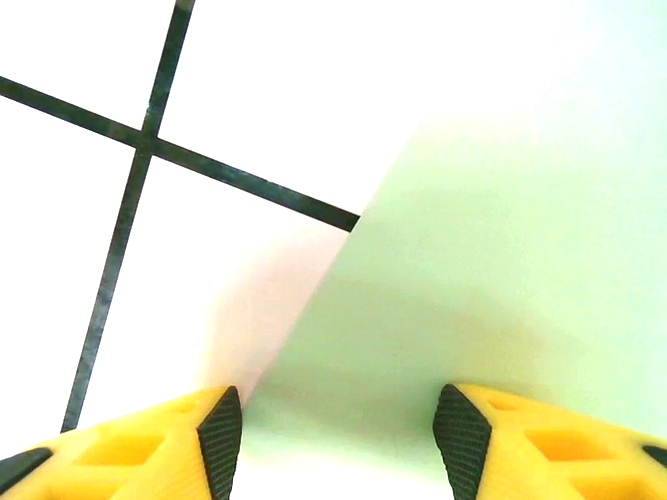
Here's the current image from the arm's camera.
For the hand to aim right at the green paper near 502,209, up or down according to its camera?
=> up
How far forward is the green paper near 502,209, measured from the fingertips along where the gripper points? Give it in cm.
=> 1.0
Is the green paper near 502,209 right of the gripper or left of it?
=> right
